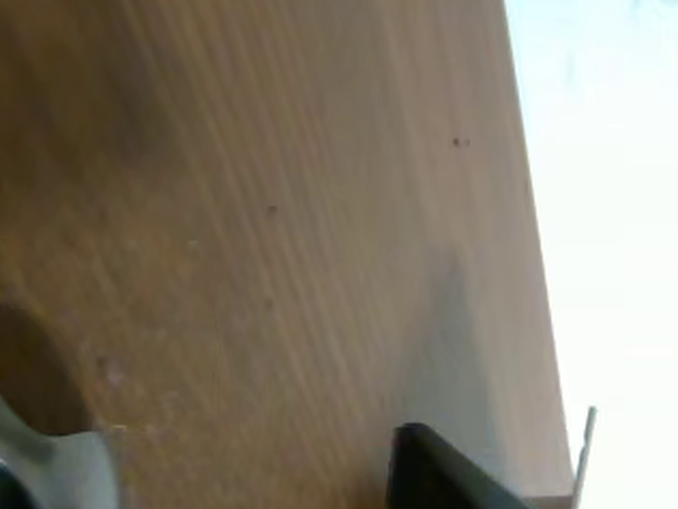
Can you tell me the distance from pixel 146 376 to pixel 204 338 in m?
0.02

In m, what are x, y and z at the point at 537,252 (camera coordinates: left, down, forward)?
(-0.106, -0.002, 0.408)

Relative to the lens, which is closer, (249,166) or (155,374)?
(155,374)

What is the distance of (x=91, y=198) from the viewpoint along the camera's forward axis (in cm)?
10.7

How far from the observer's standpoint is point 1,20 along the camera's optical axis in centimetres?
9.0

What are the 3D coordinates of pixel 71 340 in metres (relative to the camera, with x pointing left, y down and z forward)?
(0.041, 0.014, 0.104)

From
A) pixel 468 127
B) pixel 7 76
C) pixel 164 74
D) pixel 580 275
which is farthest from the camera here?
pixel 580 275

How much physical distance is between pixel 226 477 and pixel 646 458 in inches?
16.88

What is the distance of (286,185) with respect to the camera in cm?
16.2

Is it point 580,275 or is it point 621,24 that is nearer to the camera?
point 621,24

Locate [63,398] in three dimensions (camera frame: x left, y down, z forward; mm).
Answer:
(42, 22, 103)

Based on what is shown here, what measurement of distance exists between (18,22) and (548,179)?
34.1 cm

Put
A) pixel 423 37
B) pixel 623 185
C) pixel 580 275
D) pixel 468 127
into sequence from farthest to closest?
1. pixel 580 275
2. pixel 623 185
3. pixel 468 127
4. pixel 423 37

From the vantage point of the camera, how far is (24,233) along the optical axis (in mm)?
95

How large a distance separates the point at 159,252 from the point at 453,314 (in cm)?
17.2

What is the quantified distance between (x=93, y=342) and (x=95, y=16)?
5.3cm

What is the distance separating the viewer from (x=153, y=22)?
11.9 cm

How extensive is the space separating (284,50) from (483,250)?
0.17 metres

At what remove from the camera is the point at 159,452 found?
124 millimetres

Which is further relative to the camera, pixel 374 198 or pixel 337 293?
pixel 374 198

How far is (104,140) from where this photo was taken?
0.357ft

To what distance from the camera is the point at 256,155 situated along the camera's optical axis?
150 millimetres

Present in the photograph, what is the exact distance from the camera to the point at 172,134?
125 millimetres
